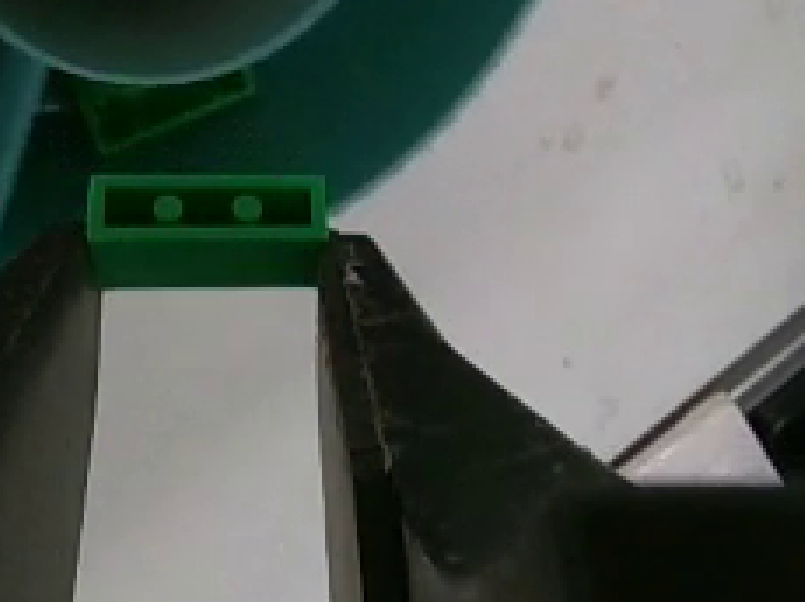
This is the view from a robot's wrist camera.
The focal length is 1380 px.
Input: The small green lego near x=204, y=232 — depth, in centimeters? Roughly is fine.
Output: Roughly 14 cm.
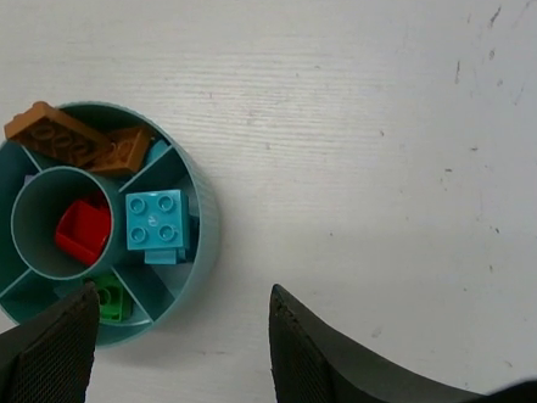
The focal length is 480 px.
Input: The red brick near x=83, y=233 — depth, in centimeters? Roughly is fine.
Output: Roughly 30 cm.
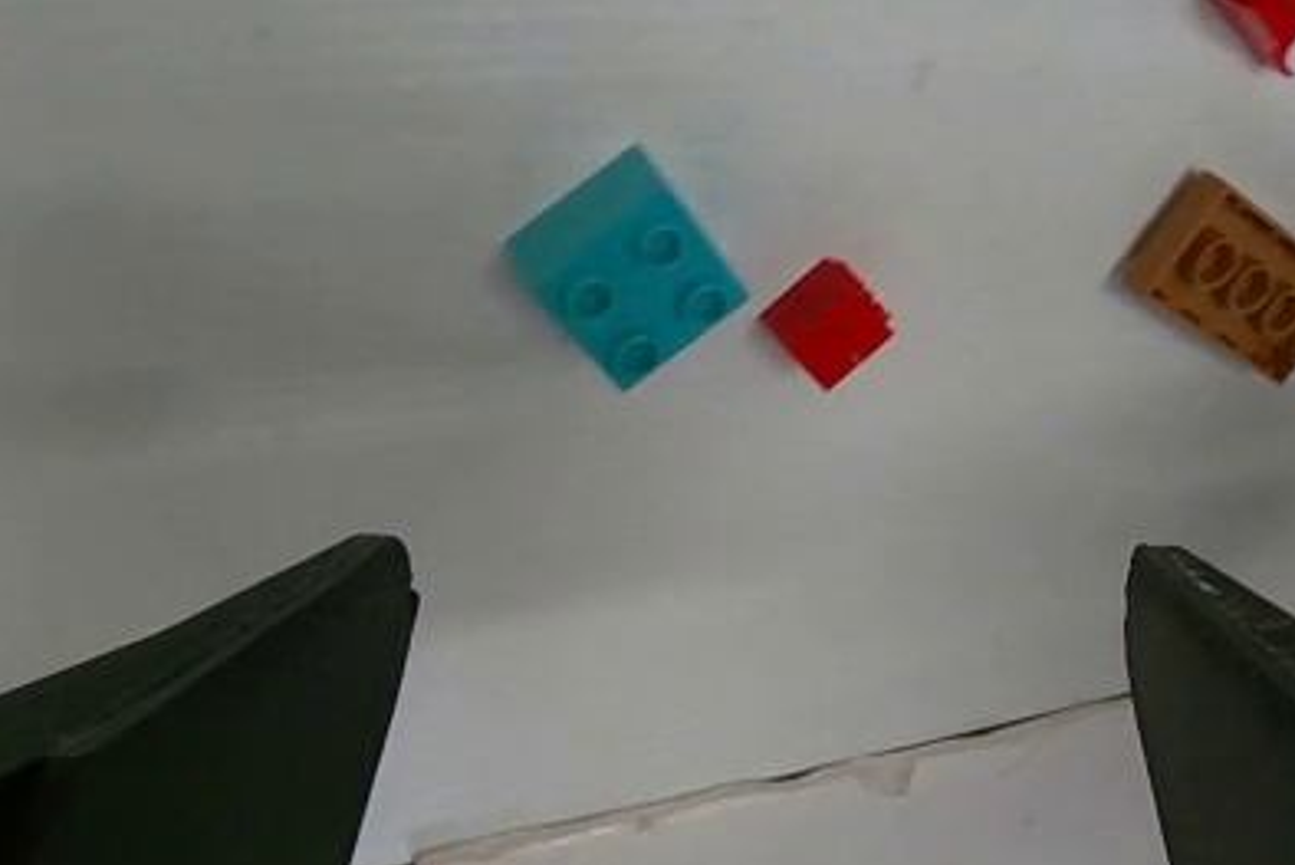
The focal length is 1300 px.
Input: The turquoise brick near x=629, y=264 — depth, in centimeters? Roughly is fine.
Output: Roughly 24 cm.
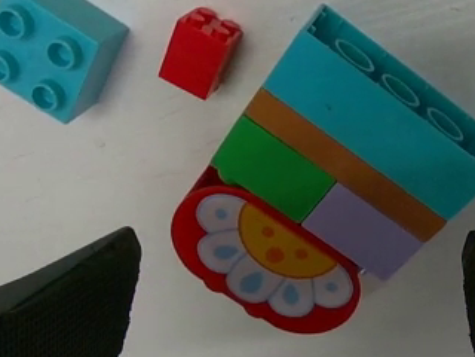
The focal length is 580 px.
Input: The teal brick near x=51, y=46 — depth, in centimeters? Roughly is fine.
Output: Roughly 17 cm.
